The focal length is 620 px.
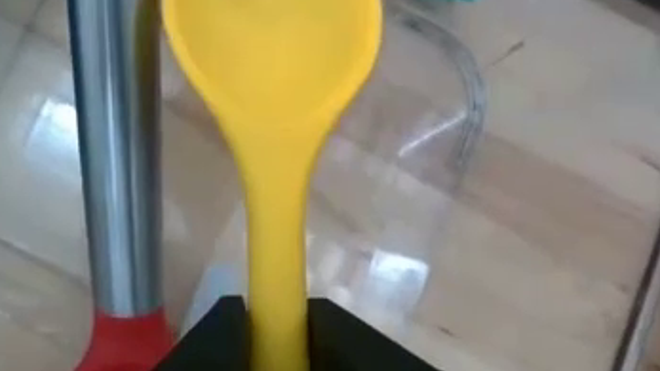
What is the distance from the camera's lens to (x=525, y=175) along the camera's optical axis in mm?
223

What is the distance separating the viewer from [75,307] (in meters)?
0.174

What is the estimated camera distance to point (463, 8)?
22.6 cm

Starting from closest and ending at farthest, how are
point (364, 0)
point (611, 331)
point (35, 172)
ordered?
point (364, 0)
point (35, 172)
point (611, 331)

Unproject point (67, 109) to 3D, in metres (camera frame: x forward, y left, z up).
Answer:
(0.183, 0.082, 0.024)

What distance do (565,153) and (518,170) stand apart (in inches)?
0.74

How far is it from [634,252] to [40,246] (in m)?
0.197

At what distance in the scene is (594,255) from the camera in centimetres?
22.5

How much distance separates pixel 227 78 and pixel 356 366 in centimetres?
5.1

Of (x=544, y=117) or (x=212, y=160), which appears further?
(x=544, y=117)

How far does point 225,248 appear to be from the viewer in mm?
190

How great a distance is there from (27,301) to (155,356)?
49 millimetres

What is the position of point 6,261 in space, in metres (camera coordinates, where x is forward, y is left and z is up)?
(0.171, 0.097, -0.023)

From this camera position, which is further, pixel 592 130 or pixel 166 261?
pixel 592 130

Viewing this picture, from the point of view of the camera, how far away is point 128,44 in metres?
0.122

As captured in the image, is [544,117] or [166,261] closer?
[166,261]

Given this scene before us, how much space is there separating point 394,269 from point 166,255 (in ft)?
0.241

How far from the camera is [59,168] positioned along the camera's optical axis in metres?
0.180

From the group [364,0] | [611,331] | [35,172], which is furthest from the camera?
[611,331]

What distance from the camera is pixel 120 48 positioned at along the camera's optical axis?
12.1 cm

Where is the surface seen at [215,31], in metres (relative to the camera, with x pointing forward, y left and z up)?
(0.104, 0.020, 0.026)

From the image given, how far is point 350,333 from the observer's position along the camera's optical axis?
8.9cm
